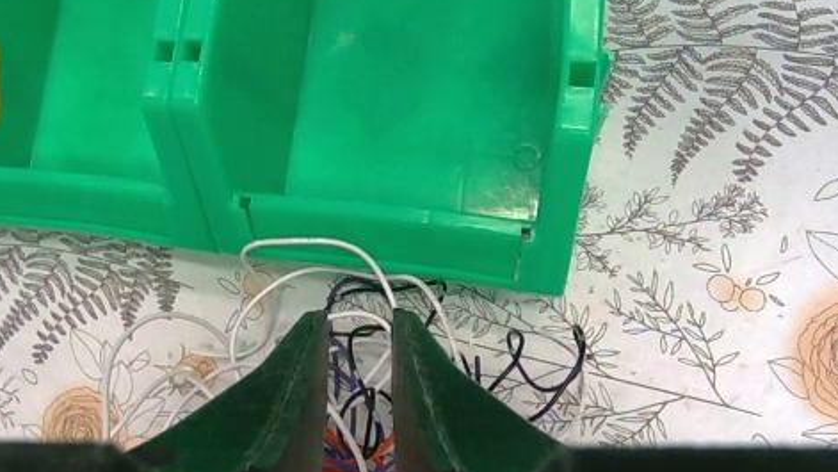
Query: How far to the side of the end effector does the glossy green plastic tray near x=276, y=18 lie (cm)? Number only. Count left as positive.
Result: 3.1
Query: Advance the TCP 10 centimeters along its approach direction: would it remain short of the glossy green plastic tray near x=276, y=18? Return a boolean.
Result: True
